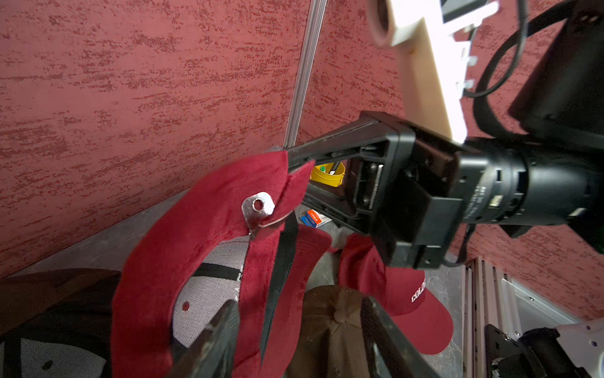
<question>I need to know: is the surface at (343, 328) over 20 centimeters from the camera? (yes/no)</question>
<answer>Yes.</answer>
<question>I need to know which is nearer the camera, the surface at (133, 191) or the surface at (436, 84).</question>
<answer>The surface at (436, 84).</answer>
<question>Tell me the distance from the camera to the metal buckle at pixel (258, 208).</question>
<answer>11.5 centimeters.</answer>
<question>I need to know: is the surface at (546, 108) nearer the camera than the surface at (179, 64) is? (yes/no)</question>
<answer>Yes.</answer>
<question>Tell me the distance from the camera to the surface at (118, 262).</question>
<answer>39.5 centimeters.</answer>
<question>How far into the scene is the surface at (47, 219), counting from the camera?</question>
<answer>35.9 centimeters.</answer>
<question>Length of the straight line joining the metal buckle at pixel (258, 208) and the surface at (436, 84)?</question>
<answer>10.7 centimeters.</answer>
<question>I'd like to know the distance between the surface at (343, 328) and the surface at (546, 108).</question>
<answer>29.3 centimeters.</answer>
